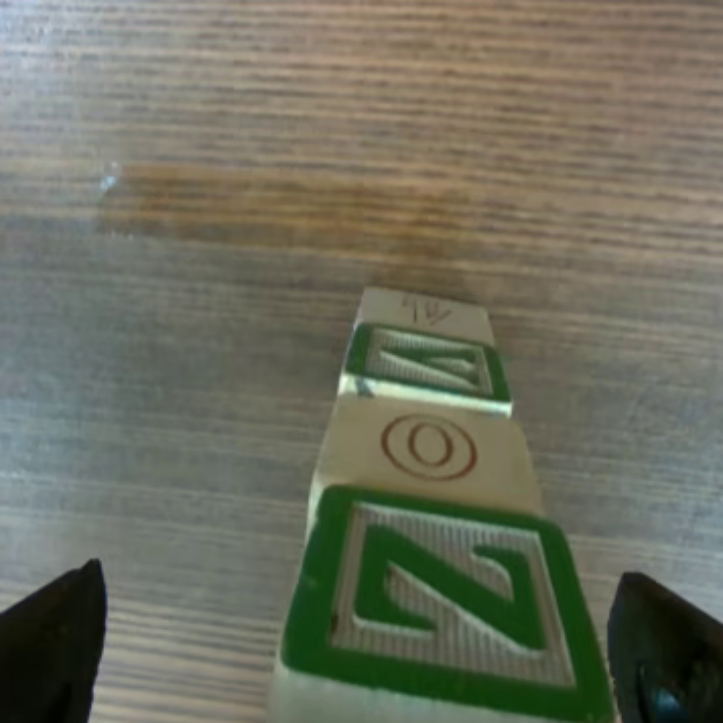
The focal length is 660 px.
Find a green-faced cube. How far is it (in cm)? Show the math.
Location: (437, 638)
Opposite edges: (291, 608), (585, 608)
Size in the image = 585 - 291 = 294 px
Actual size ≈ 3.0 cm
Distance from the camera = focal length · actual size / size in the image = 660 · 3.0 / 294 = 6.7 cm
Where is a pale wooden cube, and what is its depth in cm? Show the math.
Location: (397, 309)
Opposite edges: (363, 304), (491, 326)
Size in the image = √((491 - 363)² + (326 - 304)²) = 130 px
Actual size ≈ 3.0 cm
Distance from the camera = focal length · actual size / size in the image = 660 · 3.0 / 130 = 15.2 cm
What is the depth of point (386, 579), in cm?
6.8
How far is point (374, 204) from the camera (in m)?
0.160
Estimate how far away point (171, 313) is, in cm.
17.6
